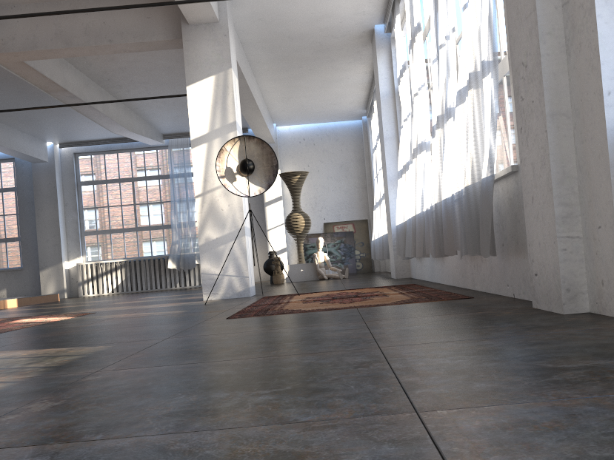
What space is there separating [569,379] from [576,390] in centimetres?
13

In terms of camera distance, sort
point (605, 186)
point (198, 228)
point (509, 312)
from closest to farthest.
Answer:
point (605, 186), point (509, 312), point (198, 228)

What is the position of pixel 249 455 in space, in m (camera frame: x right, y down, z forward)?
(-0.11, 0.42, 1.21)

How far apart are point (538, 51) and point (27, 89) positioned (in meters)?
11.2

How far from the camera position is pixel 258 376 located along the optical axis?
210 cm

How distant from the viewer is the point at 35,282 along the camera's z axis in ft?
56.8

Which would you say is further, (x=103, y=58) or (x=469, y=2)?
(x=103, y=58)

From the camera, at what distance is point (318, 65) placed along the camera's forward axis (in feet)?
39.8

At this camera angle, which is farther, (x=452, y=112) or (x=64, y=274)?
(x=64, y=274)

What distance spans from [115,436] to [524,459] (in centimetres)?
89

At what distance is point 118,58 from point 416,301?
26.3 feet

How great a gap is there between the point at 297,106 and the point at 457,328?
1272 centimetres

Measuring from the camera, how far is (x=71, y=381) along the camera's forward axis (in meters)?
2.37

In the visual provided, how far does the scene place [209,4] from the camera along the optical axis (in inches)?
307

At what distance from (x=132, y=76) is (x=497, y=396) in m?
11.5

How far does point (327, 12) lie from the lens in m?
9.63

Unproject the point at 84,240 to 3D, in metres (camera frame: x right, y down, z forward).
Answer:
(-5.77, 0.29, 17.29)

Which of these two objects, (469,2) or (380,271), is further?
(380,271)

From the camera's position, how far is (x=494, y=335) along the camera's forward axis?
258 centimetres

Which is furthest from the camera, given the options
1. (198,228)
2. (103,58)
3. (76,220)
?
(76,220)

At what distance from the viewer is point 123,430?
1.52 metres

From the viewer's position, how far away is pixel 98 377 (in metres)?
2.40

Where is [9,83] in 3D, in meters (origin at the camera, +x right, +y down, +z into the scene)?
(-5.22, -2.58, 11.88)
